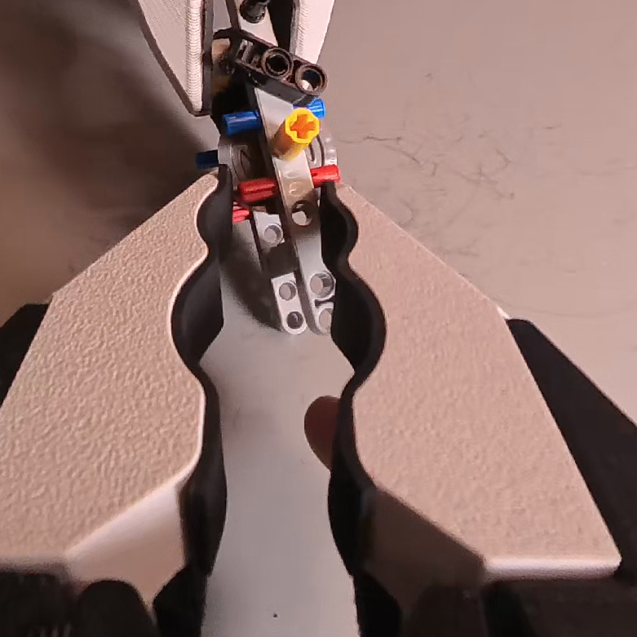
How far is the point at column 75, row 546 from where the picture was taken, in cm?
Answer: 6.6 centimetres
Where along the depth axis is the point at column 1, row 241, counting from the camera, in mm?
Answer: 181 millimetres
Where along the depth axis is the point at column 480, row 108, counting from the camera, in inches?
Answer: 8.9 inches
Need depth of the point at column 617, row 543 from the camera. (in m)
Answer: 0.069 metres
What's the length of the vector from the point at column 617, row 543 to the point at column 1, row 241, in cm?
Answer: 16.9 centimetres
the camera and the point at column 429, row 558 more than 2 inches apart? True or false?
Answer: True
